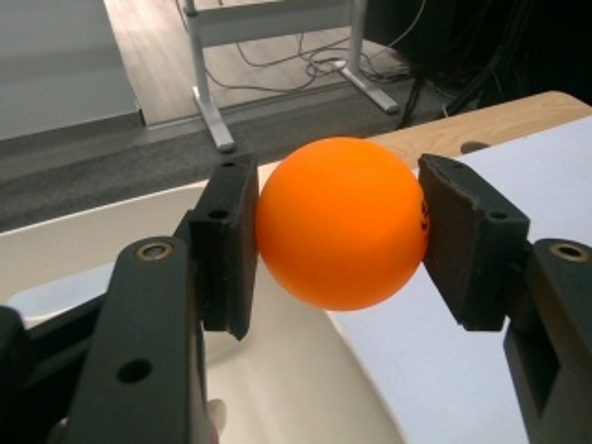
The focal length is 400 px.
The range from the camera to the held ball at pixel 341,222 is 91 millimeters.
The camera sees pixel 504,394 at a depth of 277 millimeters.
The distance from the camera to pixel 78,283 comes out to 335 millimeters.
Of pixel 357,424 and pixel 411,283, the camera is closer to pixel 357,424.
Pixel 74,106 has a depth from the camera of 1629 millimeters.
